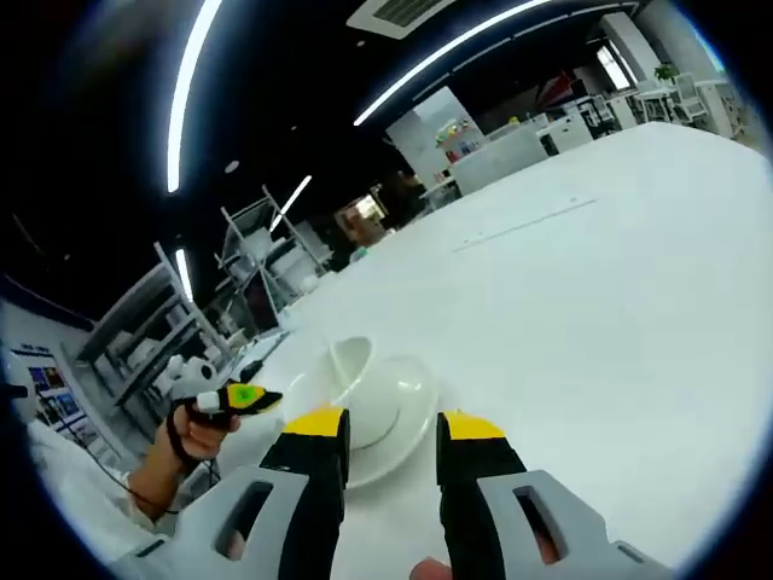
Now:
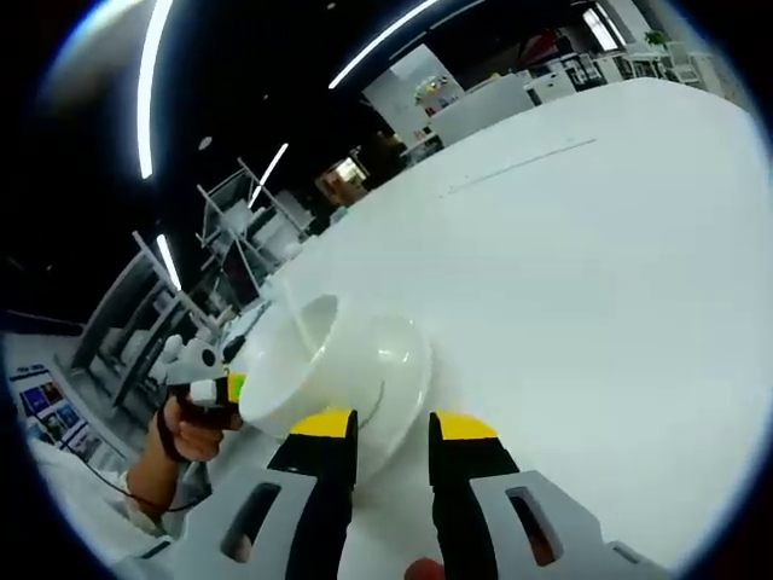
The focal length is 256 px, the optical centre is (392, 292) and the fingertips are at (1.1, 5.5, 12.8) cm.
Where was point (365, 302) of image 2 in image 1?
[381, 341]
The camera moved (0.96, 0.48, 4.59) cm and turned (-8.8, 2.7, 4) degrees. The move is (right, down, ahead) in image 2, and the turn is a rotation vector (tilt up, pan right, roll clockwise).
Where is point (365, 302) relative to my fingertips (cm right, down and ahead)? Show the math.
Match in image 1: (381, 341)
Lens distortion: small
Without the rotation = (381, 341) rotated by (8.8, -2.7, -4) degrees = (371, 302)
Disparity in x = 371 - 365 = 6 px, too small to triangulate
Estimated depth ≈ 30.2 cm
Right of the camera = (x - centre x) × depth / focal length = (365 - 392) × 30.2 / 256 = -3.2 cm
Down from the camera = (y - centre y) × depth / focal length = (302 - 292) × 30.2 / 256 = 1.2 cm
Offset = (right, down, depth) - fingertips = (-3.2, 1.2, 30.2) - (1.1, 5.5, 12.8) = (-4.3, -4.3, 17.4) cm
Between the fingers? no
